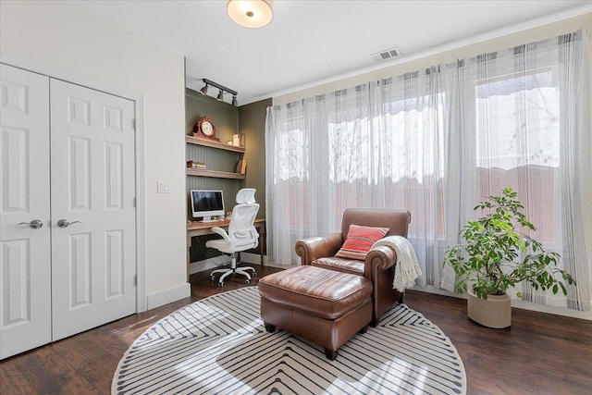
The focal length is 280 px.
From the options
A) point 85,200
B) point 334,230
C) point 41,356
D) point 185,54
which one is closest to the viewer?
point 41,356

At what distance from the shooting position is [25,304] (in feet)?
6.72

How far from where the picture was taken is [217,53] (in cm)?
314

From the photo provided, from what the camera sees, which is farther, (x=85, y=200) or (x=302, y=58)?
(x=302, y=58)

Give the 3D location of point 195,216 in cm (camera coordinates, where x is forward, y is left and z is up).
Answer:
(392, 139, -27)

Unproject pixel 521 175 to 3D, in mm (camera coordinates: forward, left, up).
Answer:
(2645, -2102, 207)

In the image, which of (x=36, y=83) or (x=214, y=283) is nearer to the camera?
(x=36, y=83)

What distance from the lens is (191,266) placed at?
4.15 metres

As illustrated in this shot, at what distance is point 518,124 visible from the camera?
2.65m

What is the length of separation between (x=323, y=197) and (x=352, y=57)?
1.75m

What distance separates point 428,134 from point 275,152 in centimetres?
218

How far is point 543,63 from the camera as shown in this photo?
255cm

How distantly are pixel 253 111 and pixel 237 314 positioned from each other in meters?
3.27

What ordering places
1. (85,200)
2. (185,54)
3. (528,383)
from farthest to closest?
(185,54), (85,200), (528,383)

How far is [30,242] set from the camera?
81.7 inches

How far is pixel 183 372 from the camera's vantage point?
5.85 ft

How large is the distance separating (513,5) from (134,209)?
3.81 metres

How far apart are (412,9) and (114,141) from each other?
2861 millimetres

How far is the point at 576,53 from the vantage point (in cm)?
242

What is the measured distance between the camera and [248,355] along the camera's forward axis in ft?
6.40

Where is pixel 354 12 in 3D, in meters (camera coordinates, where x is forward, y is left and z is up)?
(2.46, -0.51, 1.61)

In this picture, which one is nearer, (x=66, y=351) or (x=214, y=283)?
(x=66, y=351)

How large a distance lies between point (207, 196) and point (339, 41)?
105 inches
